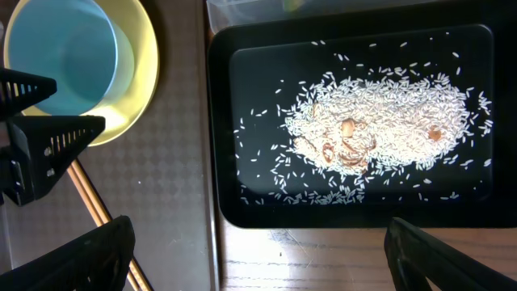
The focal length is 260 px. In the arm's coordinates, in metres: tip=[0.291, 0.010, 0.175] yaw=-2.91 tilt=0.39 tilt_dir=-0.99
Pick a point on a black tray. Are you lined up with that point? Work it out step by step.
Black tray: pixel (234, 201)
Going straight down, the gripper lands at: (281, 166)
Offset right in the image ≈ -0.050 m
Offset up in the image ≈ -0.039 m
Image right, in the arm's axes = (cos(yaw), sin(yaw)) = (cos(-2.91), sin(-2.91)) = (-0.973, -0.230)
Image up, in the arm's axes = (-sin(yaw), cos(yaw)) = (0.230, -0.973)
Move = offset right · image right + offset up · image up = -0.050 · (-0.973, -0.230) + (-0.039) · (0.230, -0.973) = (0.040, 0.049) m
Goal = tip + move = (0.291, 0.010) + (0.040, 0.049) = (0.331, 0.059) m
Distance to move = √(0.040² + 0.049²) = 0.063 m
Lined up (within 0.02 m)? 0.063 ≥ 0.02, so no
